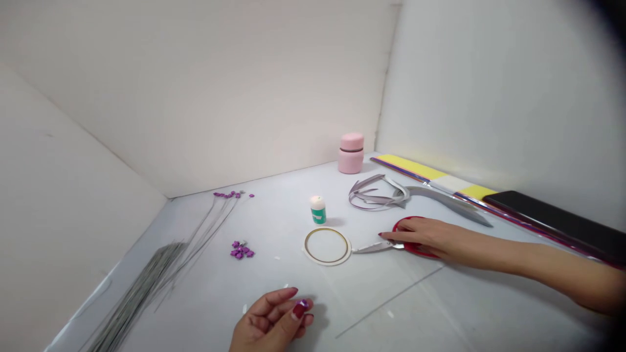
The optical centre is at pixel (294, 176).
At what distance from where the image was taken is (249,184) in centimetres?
51.8

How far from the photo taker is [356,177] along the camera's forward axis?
49.3 cm

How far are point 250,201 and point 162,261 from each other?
235 mm

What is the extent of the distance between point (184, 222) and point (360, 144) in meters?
0.56

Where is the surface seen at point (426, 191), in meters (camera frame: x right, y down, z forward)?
(0.342, 0.053, 0.394)

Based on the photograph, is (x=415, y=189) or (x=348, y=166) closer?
(x=415, y=189)

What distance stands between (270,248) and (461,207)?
17.02 inches

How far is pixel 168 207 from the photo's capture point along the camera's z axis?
1.465ft

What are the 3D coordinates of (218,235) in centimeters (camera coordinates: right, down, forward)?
(-17.2, 18.0, 34.7)

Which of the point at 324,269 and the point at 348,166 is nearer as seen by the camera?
the point at 324,269

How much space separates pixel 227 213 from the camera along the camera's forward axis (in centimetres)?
41.4

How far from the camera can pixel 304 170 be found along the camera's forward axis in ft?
1.92

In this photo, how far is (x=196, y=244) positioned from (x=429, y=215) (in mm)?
517

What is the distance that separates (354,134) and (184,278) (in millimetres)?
585

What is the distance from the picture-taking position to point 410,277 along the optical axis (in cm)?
23.5

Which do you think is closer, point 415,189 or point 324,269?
point 324,269

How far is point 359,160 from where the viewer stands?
492mm

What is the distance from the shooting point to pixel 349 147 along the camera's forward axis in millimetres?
465

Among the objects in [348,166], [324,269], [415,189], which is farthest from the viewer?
[348,166]

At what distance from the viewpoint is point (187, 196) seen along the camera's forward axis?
0.49m

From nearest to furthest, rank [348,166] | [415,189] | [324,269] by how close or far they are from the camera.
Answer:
[324,269] → [415,189] → [348,166]

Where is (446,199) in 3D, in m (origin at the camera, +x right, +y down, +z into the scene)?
(0.365, 0.073, 0.364)

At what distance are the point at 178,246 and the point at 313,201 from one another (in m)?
0.32
